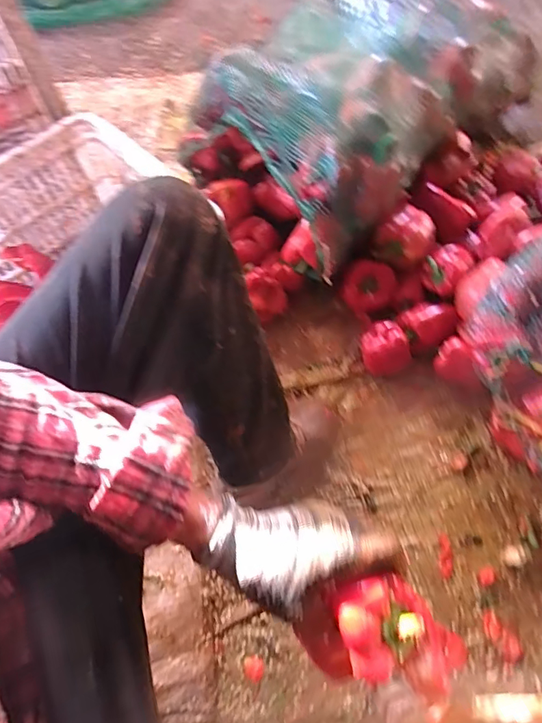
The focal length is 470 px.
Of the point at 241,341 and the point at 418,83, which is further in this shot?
the point at 418,83

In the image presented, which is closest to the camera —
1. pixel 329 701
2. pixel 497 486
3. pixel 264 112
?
pixel 329 701

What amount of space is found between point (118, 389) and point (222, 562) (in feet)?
0.505

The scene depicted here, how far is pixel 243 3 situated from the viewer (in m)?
1.488

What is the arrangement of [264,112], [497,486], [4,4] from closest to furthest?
[497,486]
[264,112]
[4,4]

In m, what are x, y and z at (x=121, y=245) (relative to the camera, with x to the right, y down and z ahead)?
(-0.120, -0.093, 0.379)

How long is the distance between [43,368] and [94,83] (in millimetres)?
1336

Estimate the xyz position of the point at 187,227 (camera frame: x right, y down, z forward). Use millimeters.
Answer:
(-68, -109, 385)

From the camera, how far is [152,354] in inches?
15.52

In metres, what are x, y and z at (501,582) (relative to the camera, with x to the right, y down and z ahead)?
(0.345, 0.332, 0.707)

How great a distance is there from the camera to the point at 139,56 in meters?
1.411

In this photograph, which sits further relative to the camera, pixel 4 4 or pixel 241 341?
pixel 4 4

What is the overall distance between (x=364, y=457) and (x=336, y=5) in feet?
2.921

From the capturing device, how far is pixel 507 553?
715mm

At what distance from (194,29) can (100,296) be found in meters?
1.519

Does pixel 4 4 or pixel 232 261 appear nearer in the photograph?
pixel 232 261

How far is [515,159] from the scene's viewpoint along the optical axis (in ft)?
3.312

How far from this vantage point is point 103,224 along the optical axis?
0.384 m

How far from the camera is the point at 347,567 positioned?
0.324 meters

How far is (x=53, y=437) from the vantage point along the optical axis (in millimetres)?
310

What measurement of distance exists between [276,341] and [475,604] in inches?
21.25

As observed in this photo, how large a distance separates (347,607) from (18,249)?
0.767 meters

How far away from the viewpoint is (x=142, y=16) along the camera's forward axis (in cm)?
153.2
